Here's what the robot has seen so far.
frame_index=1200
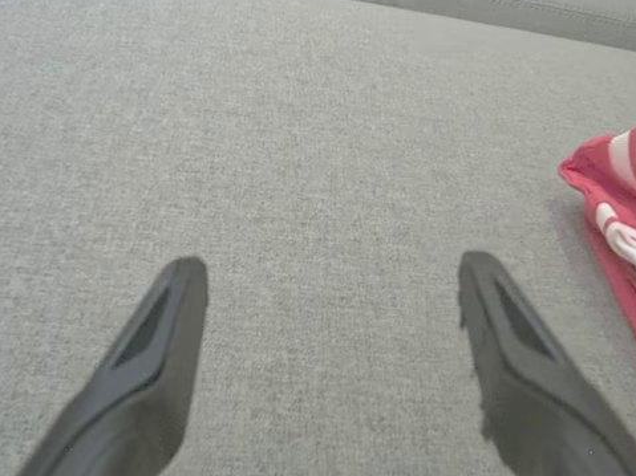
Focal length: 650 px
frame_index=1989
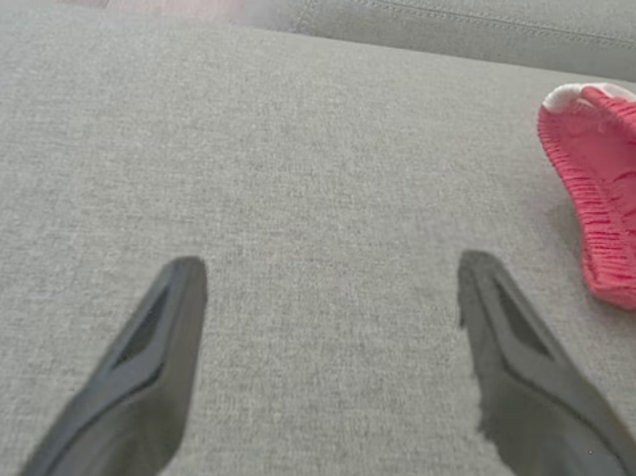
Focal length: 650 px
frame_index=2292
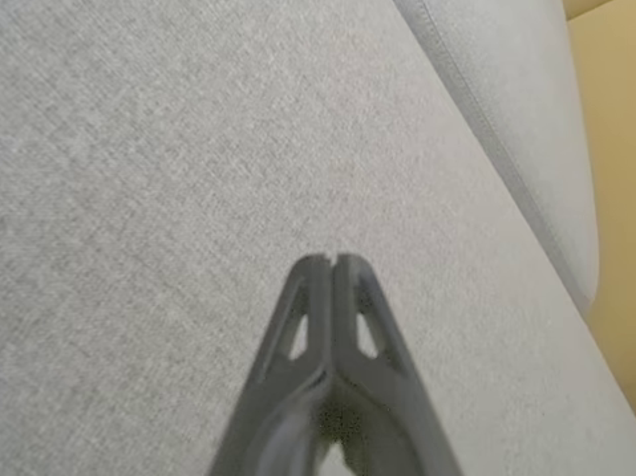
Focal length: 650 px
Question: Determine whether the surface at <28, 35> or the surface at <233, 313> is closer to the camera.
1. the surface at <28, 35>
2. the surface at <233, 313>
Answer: 1

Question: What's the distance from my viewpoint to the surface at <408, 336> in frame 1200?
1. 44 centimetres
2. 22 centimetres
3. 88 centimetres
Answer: 2

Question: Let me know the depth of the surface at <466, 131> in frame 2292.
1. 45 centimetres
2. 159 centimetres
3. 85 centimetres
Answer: 1

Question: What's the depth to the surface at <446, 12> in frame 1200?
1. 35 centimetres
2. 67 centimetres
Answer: 2

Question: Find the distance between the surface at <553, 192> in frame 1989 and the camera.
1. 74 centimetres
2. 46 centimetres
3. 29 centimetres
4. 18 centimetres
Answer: 3

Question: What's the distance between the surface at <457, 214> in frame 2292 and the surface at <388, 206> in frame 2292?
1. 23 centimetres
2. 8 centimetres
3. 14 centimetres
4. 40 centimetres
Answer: 2

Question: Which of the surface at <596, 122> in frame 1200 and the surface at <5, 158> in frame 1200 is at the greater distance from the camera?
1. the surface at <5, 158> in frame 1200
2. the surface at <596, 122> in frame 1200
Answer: 2

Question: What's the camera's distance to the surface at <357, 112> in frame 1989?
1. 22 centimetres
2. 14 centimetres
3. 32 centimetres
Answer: 3

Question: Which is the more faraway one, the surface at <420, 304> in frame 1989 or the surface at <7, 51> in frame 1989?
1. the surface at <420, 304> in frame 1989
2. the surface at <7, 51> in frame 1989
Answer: 2

